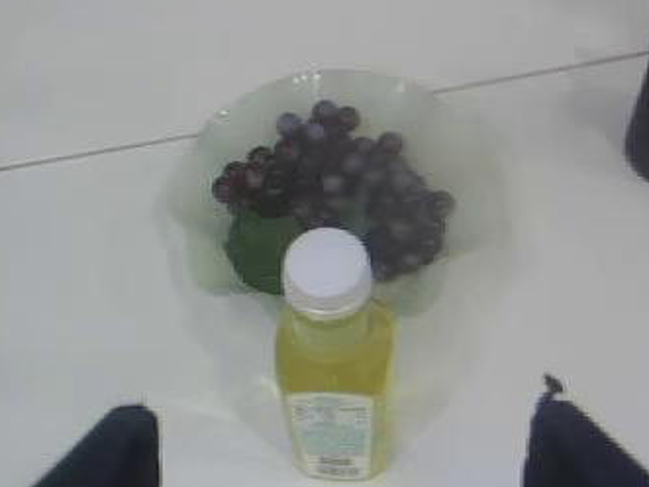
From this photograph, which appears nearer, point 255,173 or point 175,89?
point 255,173

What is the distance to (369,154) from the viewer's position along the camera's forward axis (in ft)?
2.19

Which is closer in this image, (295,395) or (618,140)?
(295,395)

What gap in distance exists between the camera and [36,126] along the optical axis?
767 mm

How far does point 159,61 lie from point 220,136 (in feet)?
0.50

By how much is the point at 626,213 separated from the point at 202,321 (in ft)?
1.00

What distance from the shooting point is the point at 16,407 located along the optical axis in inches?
24.89

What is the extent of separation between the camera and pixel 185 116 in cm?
76.1

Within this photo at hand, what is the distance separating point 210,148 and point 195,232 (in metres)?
0.07

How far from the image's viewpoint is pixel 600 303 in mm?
644

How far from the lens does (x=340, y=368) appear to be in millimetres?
477

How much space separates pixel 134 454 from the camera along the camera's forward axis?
0.10m

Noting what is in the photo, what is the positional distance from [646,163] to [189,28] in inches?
15.29

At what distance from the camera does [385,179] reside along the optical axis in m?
0.65

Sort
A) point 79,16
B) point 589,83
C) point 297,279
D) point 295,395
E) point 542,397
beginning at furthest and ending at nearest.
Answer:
point 79,16 → point 589,83 → point 542,397 → point 295,395 → point 297,279

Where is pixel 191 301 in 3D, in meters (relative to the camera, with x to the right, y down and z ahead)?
(-0.092, 0.040, 0.667)

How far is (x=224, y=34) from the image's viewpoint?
80.8 cm

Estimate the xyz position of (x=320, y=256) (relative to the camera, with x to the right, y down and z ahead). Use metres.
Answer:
(-0.002, 0.006, 0.437)

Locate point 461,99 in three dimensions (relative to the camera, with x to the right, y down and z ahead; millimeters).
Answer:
(107, -113, 750)

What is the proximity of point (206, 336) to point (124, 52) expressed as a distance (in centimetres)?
28.6

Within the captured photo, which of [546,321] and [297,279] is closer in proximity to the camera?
[297,279]

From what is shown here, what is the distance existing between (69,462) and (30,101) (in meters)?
0.73

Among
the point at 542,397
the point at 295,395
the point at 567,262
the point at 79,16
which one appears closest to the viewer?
the point at 295,395
